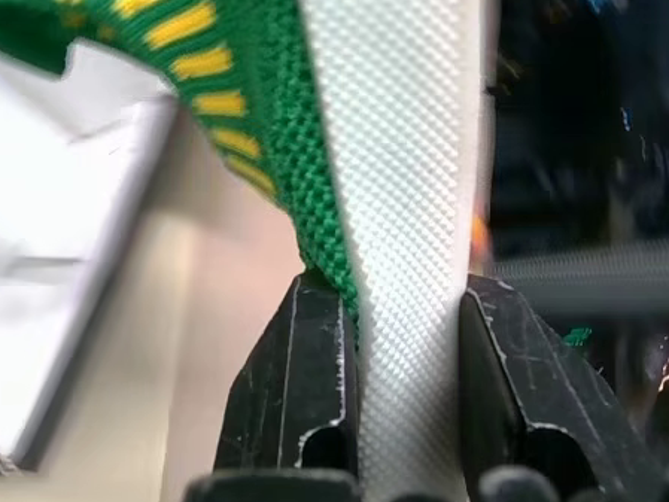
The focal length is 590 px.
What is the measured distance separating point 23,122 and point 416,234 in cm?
21.6

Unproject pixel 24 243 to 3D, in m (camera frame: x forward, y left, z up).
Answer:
(0.228, 0.119, 0.003)

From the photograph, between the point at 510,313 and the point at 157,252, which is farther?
the point at 157,252

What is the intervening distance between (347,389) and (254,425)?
11mm

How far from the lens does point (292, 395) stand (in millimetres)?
64

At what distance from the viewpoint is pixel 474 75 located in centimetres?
7.2

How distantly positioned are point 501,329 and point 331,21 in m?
0.042

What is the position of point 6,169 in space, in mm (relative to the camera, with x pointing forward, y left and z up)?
(230, 126, 32)

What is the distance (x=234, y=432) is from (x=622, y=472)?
0.043 metres

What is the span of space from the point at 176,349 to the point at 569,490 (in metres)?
0.240

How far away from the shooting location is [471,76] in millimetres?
71

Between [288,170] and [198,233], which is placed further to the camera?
[198,233]

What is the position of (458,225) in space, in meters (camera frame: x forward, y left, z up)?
(0.077, -0.016, 0.003)

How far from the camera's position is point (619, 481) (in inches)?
2.48

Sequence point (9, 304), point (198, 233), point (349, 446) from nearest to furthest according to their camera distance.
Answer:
point (349, 446), point (9, 304), point (198, 233)

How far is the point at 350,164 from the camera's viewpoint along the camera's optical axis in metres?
0.073

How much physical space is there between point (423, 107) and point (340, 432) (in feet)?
0.128

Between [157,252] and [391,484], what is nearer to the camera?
[391,484]

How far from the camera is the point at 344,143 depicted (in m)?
0.072

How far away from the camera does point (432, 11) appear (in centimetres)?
6.7

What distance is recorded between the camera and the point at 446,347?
0.081 meters

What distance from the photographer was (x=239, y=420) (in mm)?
64

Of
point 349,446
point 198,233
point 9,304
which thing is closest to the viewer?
point 349,446
